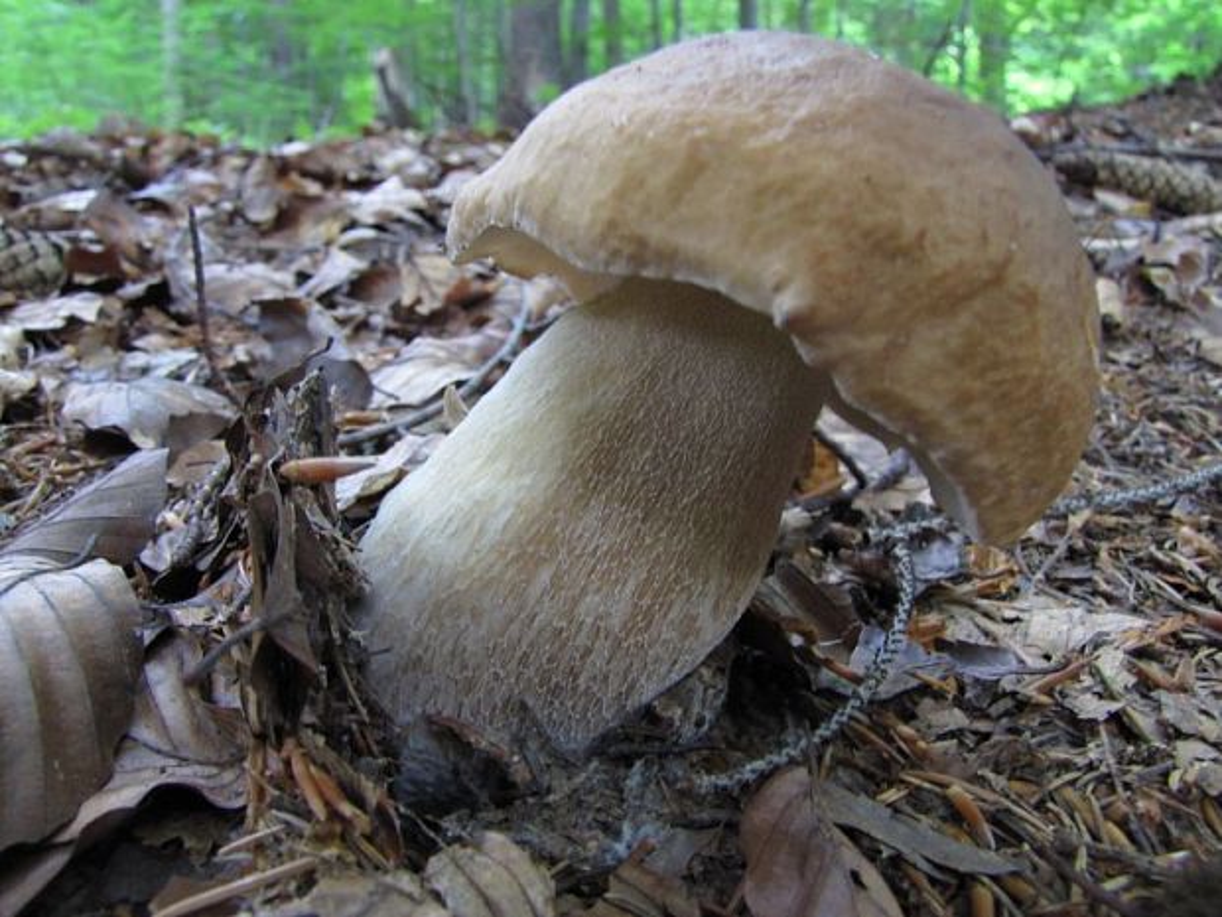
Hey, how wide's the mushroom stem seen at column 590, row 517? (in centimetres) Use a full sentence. In reality, the mushroom stem seen at column 590, row 517 is 6.7 centimetres wide.
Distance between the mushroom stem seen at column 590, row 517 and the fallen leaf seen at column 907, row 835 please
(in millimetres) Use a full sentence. The direct distance between the mushroom stem seen at column 590, row 517 and the fallen leaf seen at column 907, row 835 works out to 89 millimetres.
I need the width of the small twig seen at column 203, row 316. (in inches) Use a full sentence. To fit around the small twig seen at column 203, row 316, the fingers should spread 0.1 inches.
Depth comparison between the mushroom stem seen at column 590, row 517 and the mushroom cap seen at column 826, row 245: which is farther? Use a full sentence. Comparing the mushroom cap seen at column 826, row 245 and the mushroom stem seen at column 590, row 517, the more distant object is the mushroom stem.
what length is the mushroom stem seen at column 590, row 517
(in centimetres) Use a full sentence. The longest visible dimension of the mushroom stem seen at column 590, row 517 is 10.6 centimetres.
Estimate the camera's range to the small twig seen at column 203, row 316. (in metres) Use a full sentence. The z-distance from the camera to the small twig seen at column 203, row 316 is 0.312 metres.
